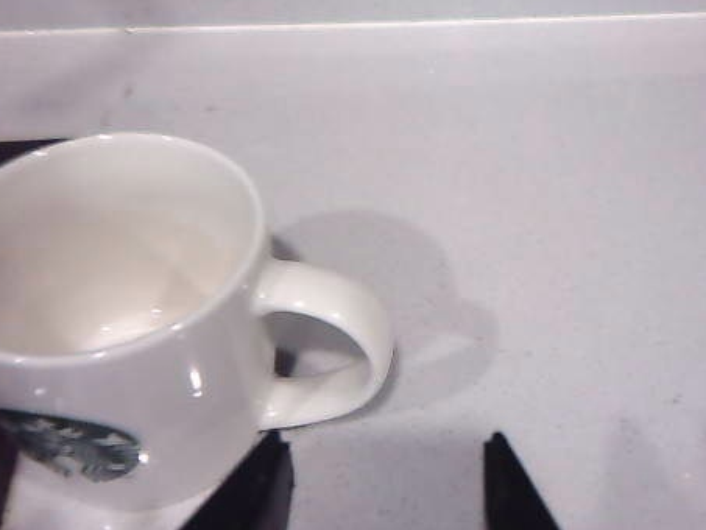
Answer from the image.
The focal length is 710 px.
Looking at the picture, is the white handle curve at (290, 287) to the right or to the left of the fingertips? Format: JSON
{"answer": "left"}
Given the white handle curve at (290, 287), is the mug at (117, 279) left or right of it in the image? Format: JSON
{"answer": "left"}
